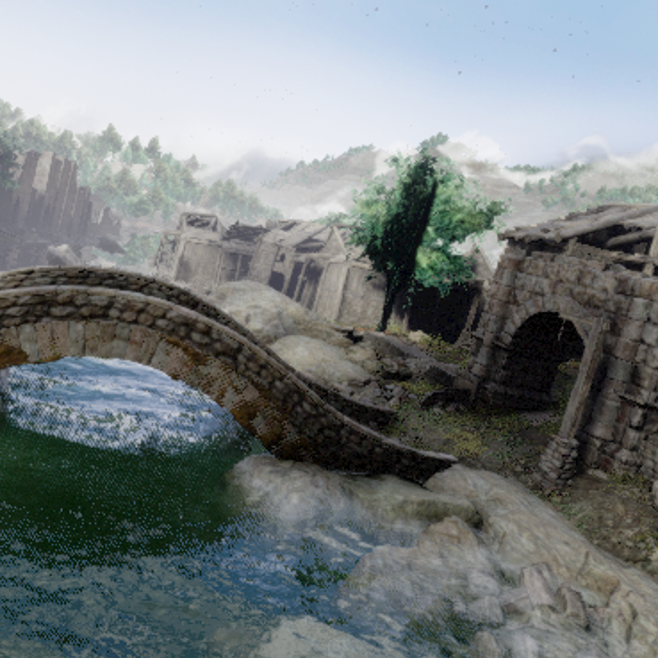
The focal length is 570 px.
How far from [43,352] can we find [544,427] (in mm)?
16940

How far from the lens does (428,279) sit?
40447 millimetres

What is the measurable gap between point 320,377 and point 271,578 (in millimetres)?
13467

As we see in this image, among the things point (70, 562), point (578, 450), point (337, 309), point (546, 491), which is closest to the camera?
point (70, 562)

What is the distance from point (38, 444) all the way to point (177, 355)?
17.4ft

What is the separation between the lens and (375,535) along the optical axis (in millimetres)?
14576

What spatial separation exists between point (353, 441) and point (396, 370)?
34.1 ft

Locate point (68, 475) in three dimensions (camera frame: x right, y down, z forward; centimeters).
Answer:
(-681, 377, 1441)

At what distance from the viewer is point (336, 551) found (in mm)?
13880

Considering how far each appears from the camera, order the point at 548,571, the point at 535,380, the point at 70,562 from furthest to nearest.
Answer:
1. the point at 535,380
2. the point at 548,571
3. the point at 70,562

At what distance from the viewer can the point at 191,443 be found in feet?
60.3

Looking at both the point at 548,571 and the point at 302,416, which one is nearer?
the point at 548,571

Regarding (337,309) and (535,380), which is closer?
(535,380)

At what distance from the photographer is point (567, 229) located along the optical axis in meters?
31.0

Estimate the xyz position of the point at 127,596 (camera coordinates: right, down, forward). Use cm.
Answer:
(-388, 504, 1090)

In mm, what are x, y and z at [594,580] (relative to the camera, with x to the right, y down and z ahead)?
(5602, 5360, 13888)

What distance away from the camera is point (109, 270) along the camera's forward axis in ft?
54.0

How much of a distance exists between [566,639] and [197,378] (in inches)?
364

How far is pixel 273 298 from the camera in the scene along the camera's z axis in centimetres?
4430

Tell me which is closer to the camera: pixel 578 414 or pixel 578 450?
pixel 578 414

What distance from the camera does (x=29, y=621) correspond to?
9525 millimetres

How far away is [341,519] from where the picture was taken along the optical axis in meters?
14.6

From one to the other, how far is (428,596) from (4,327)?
1085 cm
